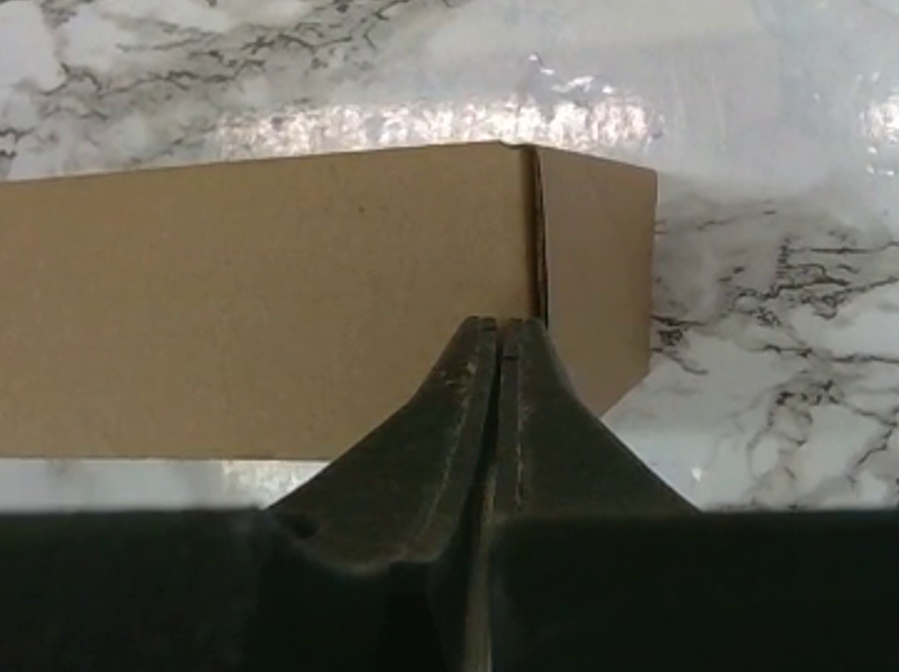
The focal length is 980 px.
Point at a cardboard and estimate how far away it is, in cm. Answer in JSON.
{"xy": [207, 312], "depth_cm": 16.5}
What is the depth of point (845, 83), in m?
0.227
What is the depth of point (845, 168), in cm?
22.7
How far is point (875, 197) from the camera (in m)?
0.225
